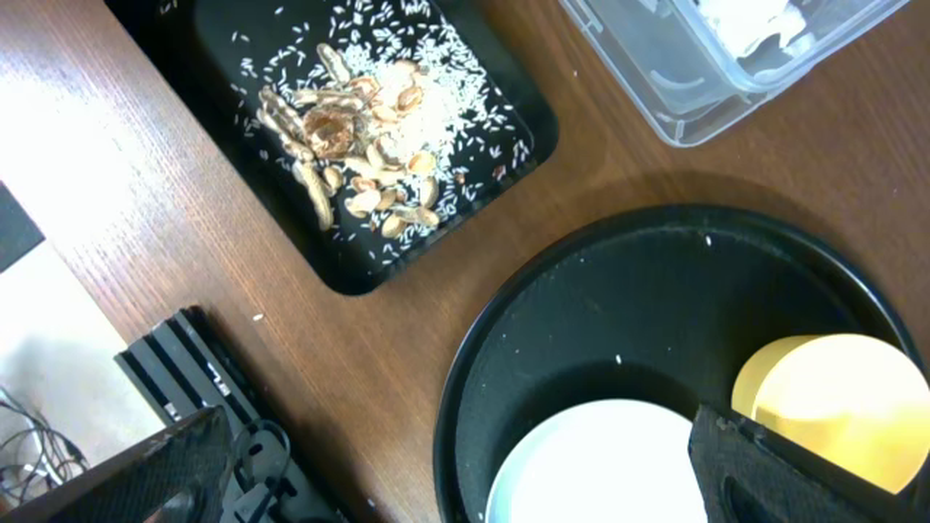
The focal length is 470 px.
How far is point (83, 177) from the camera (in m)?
0.34
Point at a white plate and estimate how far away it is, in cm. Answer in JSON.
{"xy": [596, 469], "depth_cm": 35.8}
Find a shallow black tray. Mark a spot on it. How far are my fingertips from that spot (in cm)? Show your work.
Where the fingertips would meet: pixel (461, 430), depth ≈ 9.5 cm
Shallow black tray: pixel (673, 285), depth ≈ 35.3 cm
Ahead = object depth - fingertip depth = 35.3 - 9.5 = 25.8 cm
Right of the fingertips ≈ 15.6 cm
Down from the fingertips ≈ -1.7 cm
Straight-line distance = √(ahead² + right² + down²) = √(25.8² + 15.6² + (-1.7)²) = 30.2 cm
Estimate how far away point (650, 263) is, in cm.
35.2
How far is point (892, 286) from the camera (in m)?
0.36
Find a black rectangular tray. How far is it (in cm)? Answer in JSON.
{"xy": [189, 31], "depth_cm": 33.9}
